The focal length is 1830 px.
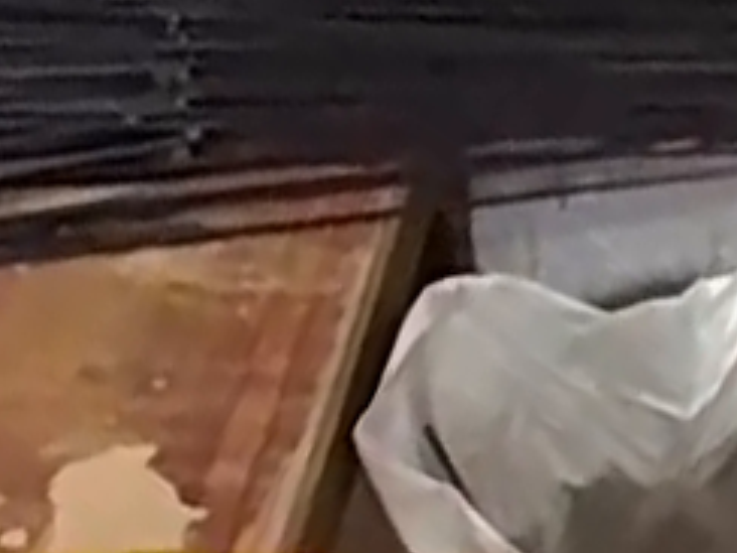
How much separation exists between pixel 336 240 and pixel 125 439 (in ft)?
0.33

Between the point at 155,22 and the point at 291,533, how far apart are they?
0.753 feet

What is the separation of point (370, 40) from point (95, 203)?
11.5 cm

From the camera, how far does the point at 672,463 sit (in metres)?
0.64

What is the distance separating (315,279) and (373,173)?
55 millimetres

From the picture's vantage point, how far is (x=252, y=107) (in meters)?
0.64

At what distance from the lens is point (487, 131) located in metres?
0.64

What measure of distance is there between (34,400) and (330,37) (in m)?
0.17

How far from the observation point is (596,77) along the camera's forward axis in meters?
0.65

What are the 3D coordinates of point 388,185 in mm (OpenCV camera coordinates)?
(7, -31, 625)

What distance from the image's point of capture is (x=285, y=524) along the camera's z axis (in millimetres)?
525

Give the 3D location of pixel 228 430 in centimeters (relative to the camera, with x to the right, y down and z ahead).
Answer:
(-4.3, 4.7, 55.1)

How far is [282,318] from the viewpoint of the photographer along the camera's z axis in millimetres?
575

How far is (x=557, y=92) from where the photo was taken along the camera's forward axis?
645 millimetres

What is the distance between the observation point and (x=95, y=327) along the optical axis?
589 mm

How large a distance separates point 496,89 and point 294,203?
0.279 feet

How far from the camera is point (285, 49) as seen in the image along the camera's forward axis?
652 mm

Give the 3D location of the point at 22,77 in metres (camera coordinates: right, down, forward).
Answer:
(-0.126, -0.073, 0.666)
